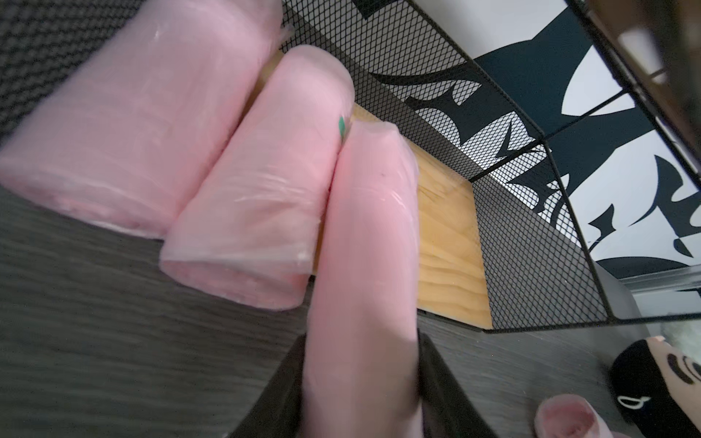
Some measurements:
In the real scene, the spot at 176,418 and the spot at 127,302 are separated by 5 centimetres, point to point.
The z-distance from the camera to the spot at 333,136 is 13 centimetres.
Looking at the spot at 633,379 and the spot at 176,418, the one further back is the spot at 633,379.
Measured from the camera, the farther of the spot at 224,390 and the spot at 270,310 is the spot at 270,310.
